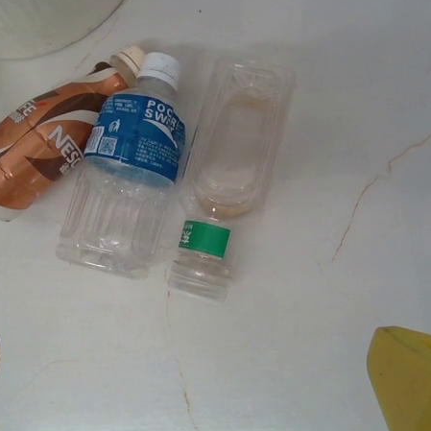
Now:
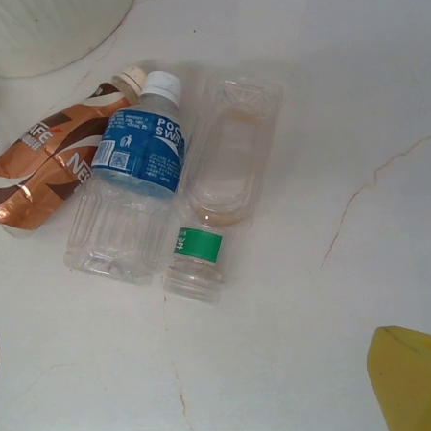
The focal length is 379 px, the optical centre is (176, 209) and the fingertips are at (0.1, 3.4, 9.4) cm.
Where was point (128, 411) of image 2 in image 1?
[130, 409]
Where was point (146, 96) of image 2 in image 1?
[143, 79]
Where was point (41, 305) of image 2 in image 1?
[35, 299]
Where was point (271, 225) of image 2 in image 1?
[280, 218]
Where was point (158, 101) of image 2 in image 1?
[157, 84]
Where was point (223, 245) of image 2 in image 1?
[231, 239]
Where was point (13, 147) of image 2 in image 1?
[0, 126]
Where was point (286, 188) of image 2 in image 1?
[297, 180]
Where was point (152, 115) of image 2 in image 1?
[141, 97]
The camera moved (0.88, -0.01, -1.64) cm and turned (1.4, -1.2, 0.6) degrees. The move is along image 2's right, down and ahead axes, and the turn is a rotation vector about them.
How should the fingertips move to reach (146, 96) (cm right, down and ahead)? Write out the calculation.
In image 1: (143, 79)
Lens distortion: small
Corrected for the turn = (143, 79) rotated by (-1.4, 1.2, -0.6) degrees = (150, 90)
Disparity in y = 90 - 96 = -6 px, too small to triangulate
Depth by eye: about 28.5 cm
Right of the camera = (x - centre x) * depth / focal length = (146 - 176) * 28.5 / 379 = -2.3 cm
Down from the camera = (y - centre y) * depth / focal length = (96 - 209) * 28.5 / 379 = -8.5 cm
From the fingertips = (right, down, depth) - fingertips = (-2.3, -8.5, 28.5) - (0.1, 3.4, 9.4) = (-2.4, -11.9, 19.1) cm
Between the fingers? no
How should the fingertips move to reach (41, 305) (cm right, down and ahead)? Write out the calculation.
In image 1: (35, 299)
Lens distortion: small
Corrected for the turn = (35, 299) rotated by (-1.4, 1.2, -0.6) degrees = (44, 310)
Disparity in y = 310 - 305 = 5 px, too small to triangulate
Depth by eye: about 30.6 cm
Right of the camera = (x - centre x) * depth / focal length = (41 - 176) * 30.6 / 379 = -10.9 cm
Down from the camera = (y - centre y) * depth / focal length = (305 - 209) * 30.6 / 379 = 7.8 cm
From the fingertips = (right, down, depth) - fingertips = (-10.9, 7.8, 30.6) - (0.1, 3.4, 9.4) = (-11.0, 4.4, 21.2) cm
Between the fingers? no
